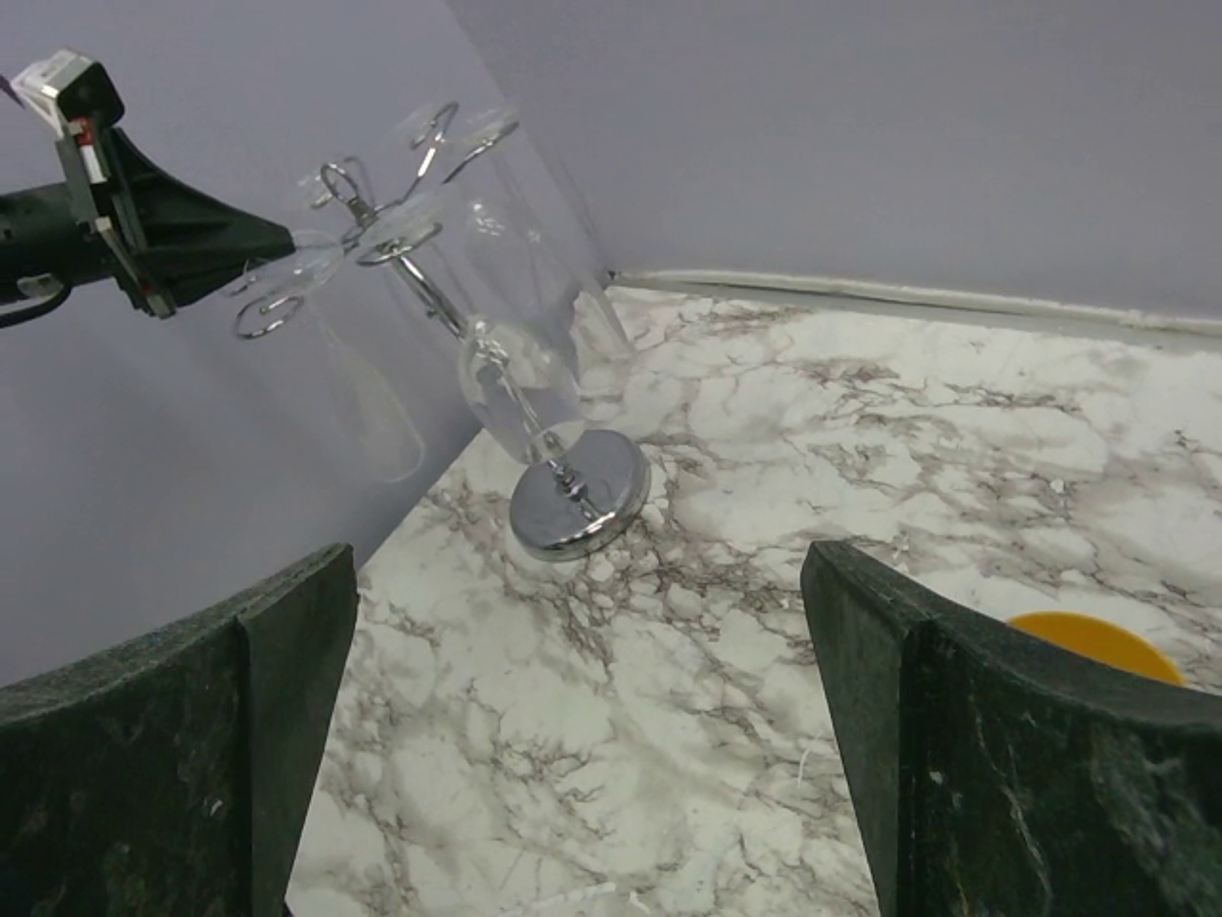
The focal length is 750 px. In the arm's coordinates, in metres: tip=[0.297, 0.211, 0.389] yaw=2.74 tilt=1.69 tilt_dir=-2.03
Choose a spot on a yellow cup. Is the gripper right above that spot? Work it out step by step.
Yellow cup: at (1083, 635)
Spot straight below the gripper: below the image
Offset right in the image ≈ 0.117 m
Offset up in the image ≈ 0.070 m
Image right, in the arm's axes = (cos(yaw), sin(yaw)) = (cos(2.74), sin(2.74)) = (-0.920, 0.391)
Image up, in the arm's axes = (-sin(yaw), cos(yaw)) = (-0.391, -0.920)
Move = offset right × image right + offset up × image up = 0.117 × (-0.920, 0.391) + 0.070 × (-0.391, -0.920) = (-0.135, -0.019) m
Target = tip + move = (0.297, 0.211) + (-0.135, -0.019) = (0.162, 0.192) m
Distance to move = √((-0.135)² + (-0.019)²) = 0.136 m
Lined up (within 0.02 m)? 0.136 ≥ 0.02, so no
